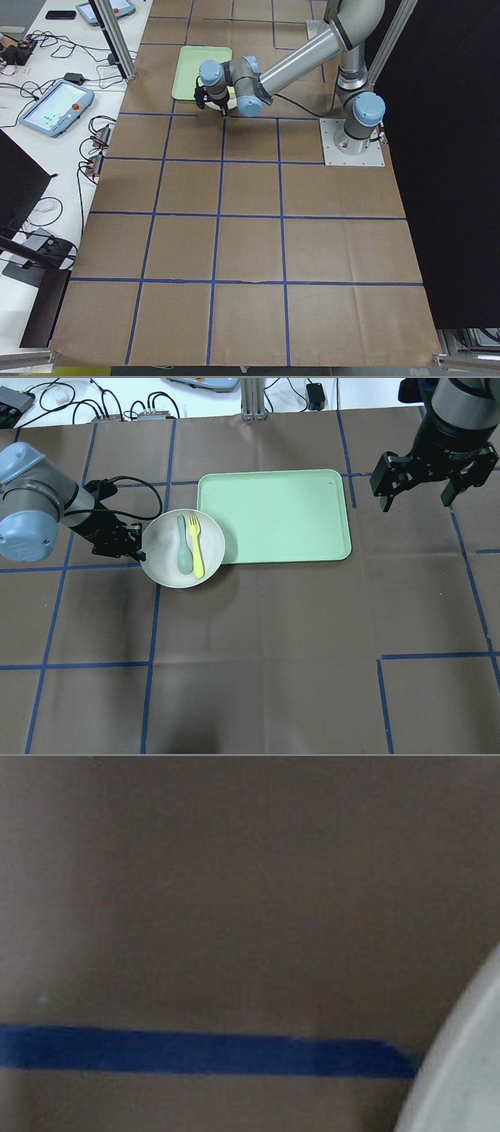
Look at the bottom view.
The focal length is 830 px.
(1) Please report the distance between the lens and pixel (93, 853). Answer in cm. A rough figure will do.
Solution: 18
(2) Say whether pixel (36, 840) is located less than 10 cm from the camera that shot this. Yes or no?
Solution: No
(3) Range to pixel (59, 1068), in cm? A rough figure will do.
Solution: 19
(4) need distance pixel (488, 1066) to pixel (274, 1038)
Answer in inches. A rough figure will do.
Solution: 2
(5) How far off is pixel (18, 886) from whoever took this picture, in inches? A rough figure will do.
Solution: 7
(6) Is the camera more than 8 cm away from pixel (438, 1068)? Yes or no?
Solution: Yes
